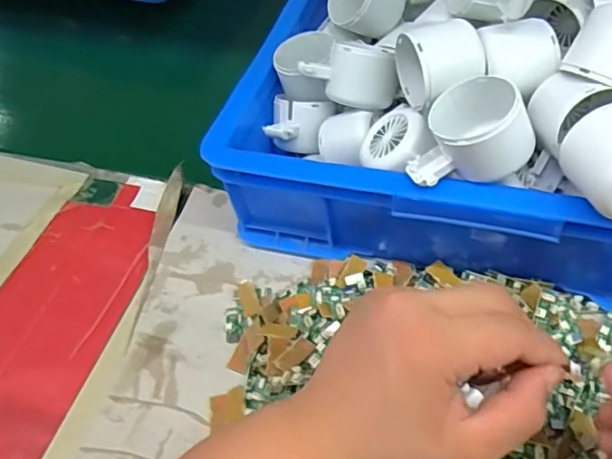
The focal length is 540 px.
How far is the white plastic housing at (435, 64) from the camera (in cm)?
38.4
